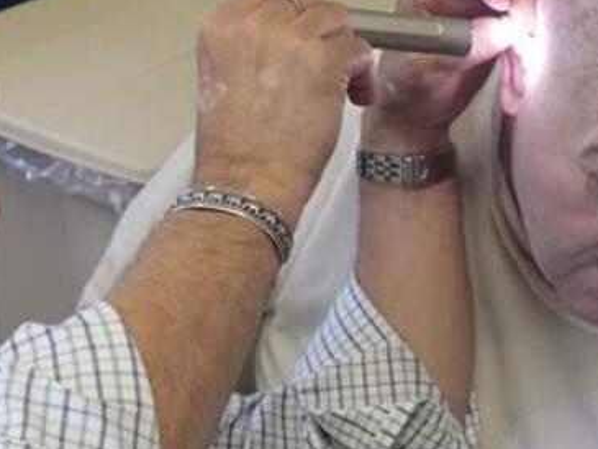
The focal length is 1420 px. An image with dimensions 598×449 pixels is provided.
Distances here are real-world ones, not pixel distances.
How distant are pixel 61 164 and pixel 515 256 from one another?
27.6 inches

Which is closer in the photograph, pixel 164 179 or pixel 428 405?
pixel 428 405

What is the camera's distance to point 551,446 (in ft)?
4.23

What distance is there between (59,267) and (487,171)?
0.79m

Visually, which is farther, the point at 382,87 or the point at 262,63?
the point at 382,87

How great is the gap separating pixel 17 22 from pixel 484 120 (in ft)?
3.35

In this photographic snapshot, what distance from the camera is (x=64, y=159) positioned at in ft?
5.85

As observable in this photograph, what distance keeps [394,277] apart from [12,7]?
1192 mm

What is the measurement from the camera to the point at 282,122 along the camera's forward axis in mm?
1073

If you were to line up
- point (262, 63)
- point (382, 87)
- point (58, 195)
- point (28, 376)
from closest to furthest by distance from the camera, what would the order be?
point (28, 376)
point (262, 63)
point (382, 87)
point (58, 195)

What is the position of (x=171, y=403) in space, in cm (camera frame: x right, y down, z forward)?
(-8, 12, 92)

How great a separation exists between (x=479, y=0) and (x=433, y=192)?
19 centimetres

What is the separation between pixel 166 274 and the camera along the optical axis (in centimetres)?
98

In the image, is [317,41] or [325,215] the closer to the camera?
[317,41]

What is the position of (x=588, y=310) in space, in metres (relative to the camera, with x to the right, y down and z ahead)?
(0.24, 0.07, 1.21)

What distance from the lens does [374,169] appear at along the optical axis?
1330 mm

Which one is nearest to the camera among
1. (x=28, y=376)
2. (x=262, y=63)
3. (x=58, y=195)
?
(x=28, y=376)

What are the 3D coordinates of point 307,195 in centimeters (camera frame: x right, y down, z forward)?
(1, -2, 108)

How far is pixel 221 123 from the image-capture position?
42.5 inches

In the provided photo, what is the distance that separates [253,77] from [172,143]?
704 mm

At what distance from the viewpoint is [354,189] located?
1411mm

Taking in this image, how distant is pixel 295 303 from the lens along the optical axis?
1489mm

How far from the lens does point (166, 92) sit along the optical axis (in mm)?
1920
